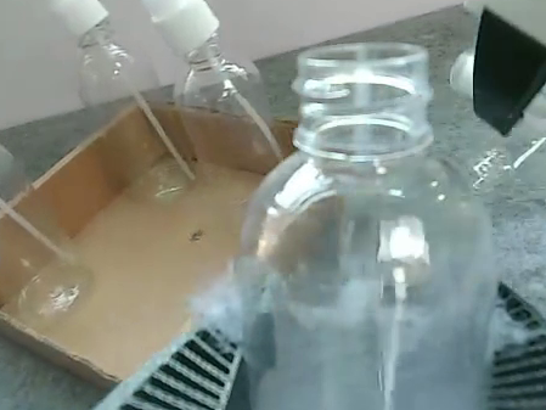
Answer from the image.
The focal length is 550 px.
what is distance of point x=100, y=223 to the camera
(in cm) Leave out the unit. 33.4
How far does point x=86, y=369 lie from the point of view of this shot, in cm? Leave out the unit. 21.8
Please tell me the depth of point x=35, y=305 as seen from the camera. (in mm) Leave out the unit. 292
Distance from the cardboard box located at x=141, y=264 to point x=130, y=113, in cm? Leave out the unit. 8.2
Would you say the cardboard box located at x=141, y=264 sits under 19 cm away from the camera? No
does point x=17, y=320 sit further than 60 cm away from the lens No
